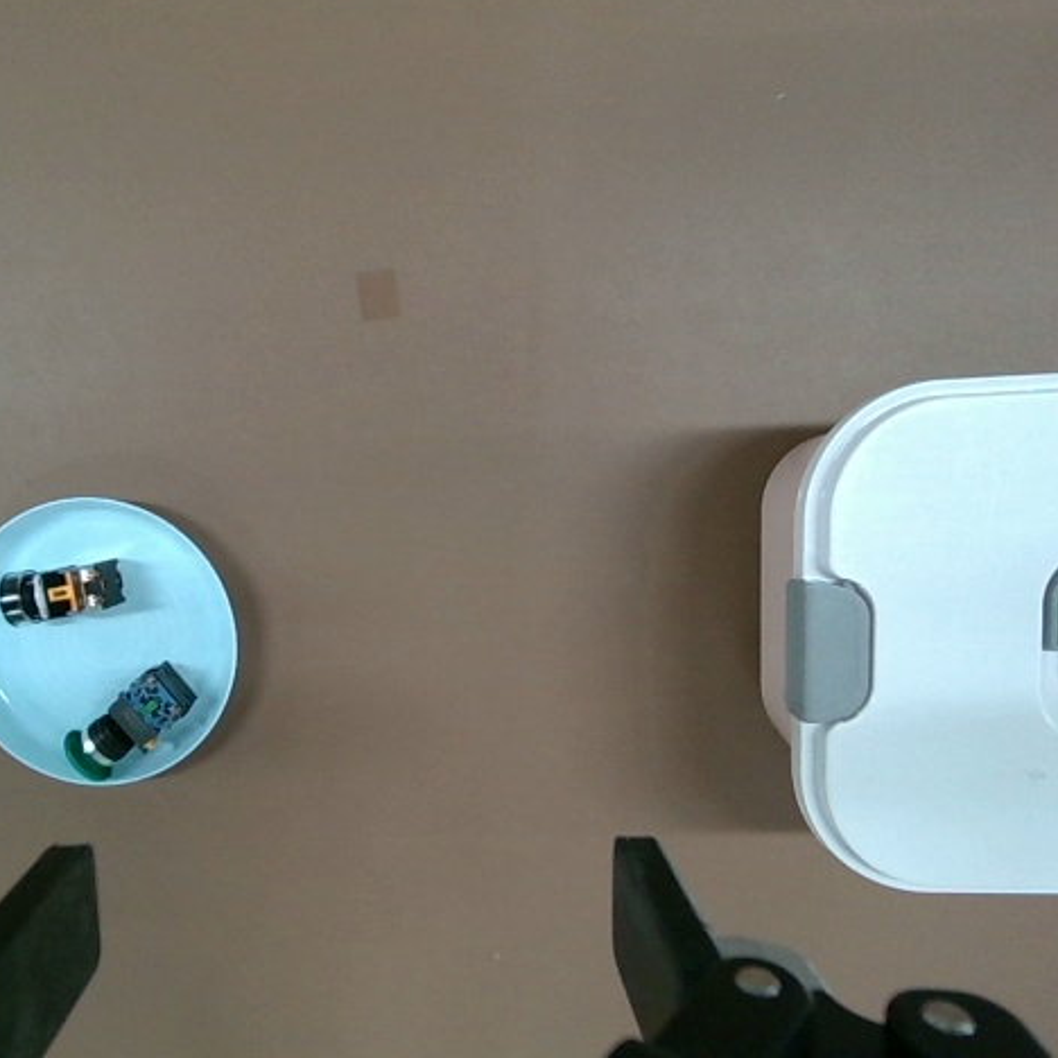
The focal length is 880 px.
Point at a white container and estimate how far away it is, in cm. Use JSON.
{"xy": [948, 536], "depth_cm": 38.5}
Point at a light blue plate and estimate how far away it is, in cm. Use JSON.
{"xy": [35, 683], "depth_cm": 57.3}
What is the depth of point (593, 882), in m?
0.57
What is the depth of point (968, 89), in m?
0.51
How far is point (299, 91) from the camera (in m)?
0.53
